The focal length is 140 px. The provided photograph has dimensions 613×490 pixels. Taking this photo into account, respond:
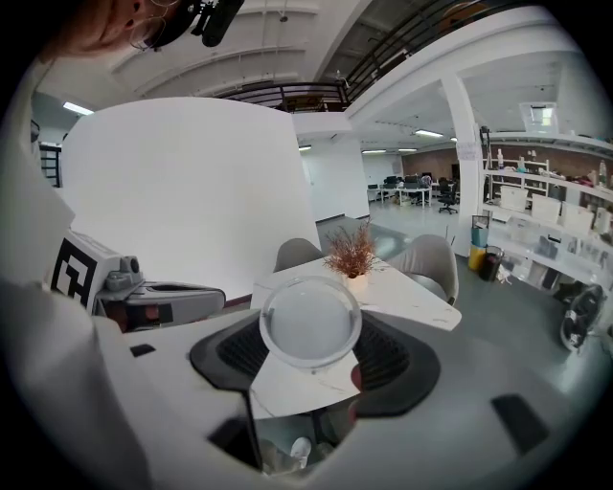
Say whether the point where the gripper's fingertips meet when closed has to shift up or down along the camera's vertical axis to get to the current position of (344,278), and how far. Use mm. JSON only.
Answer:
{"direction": "down", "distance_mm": 92}

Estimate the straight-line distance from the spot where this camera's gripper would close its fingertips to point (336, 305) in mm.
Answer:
37

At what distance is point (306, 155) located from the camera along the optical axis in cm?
390.6

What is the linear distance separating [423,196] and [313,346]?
5.535m

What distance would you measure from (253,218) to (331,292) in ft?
5.038

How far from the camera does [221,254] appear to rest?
1.498 meters

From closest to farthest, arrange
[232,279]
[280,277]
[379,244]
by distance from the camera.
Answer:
[280,277], [232,279], [379,244]

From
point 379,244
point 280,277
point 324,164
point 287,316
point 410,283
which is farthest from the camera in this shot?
point 324,164

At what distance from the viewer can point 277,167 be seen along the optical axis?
1.391m

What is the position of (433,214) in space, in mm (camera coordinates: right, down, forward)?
(3542, -810, 3296)

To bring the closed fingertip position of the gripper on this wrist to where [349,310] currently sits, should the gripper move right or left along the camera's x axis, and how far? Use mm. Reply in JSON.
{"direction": "right", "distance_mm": 32}

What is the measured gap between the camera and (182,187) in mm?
1173

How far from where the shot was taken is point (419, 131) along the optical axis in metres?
2.440

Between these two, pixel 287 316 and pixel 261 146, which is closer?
pixel 287 316

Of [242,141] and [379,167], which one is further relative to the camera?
[379,167]

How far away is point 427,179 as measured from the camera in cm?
378.7

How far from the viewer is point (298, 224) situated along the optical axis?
1.618 metres

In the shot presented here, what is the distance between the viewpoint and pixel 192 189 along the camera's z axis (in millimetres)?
1214

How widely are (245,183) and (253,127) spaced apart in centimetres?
59.4

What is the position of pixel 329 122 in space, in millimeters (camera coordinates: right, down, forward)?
(500, -2718, 2664)

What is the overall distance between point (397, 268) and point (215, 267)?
1815 mm

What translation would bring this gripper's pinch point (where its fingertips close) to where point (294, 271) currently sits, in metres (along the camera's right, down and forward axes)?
(-0.068, 0.107, 0.715)

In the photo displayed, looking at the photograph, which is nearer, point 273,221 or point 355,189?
point 273,221

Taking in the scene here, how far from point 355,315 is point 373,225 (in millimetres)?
3922

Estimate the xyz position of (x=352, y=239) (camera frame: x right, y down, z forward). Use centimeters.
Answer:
(16.5, -1.4, 51.2)

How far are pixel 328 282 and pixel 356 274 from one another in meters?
0.468

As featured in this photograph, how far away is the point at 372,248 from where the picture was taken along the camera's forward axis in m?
0.480
